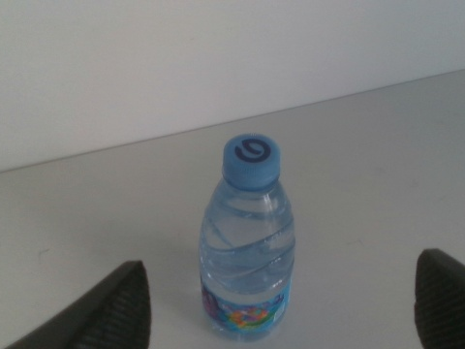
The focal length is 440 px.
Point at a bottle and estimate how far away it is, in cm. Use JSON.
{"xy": [250, 241], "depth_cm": 26.0}
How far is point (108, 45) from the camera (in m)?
0.400
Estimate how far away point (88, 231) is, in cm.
39.2
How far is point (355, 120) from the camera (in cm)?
55.1
